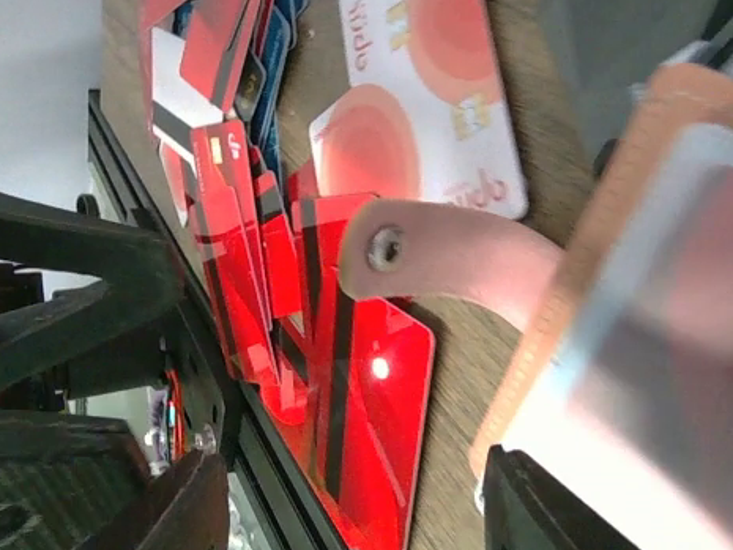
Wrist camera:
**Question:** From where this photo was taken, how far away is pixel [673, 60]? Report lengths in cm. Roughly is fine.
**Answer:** Its depth is about 10 cm.

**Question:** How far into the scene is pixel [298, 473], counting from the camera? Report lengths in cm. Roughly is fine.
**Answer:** I'd say 25 cm.

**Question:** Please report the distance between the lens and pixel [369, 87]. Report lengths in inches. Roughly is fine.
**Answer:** 7 in.

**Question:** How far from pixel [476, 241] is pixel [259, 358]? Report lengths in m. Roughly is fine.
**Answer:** They're about 0.16 m apart.

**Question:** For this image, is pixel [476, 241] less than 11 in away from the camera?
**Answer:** yes

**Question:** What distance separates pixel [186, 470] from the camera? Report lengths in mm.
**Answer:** 84 mm from the camera.

